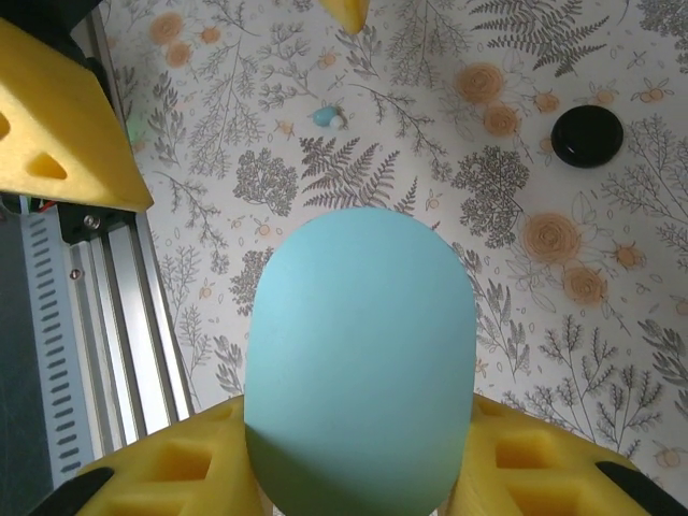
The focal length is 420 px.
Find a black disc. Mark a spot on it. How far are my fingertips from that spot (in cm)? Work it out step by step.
Where the fingertips would meet: at (352, 417), depth ≈ 9.3 cm
Black disc: at (588, 131), depth ≈ 31.1 cm
Forward = object depth - fingertip depth = 31.1 - 9.3 = 21.8 cm
Right of the fingertips ≈ 18.0 cm
Down from the fingertips ≈ -13.0 cm
Total distance = √(forward² + right² + down²) = √(21.8² + 18.0² + (-13.0)²) = 31.1 cm
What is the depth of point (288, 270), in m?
0.072
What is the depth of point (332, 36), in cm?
39.9
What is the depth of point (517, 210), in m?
0.326
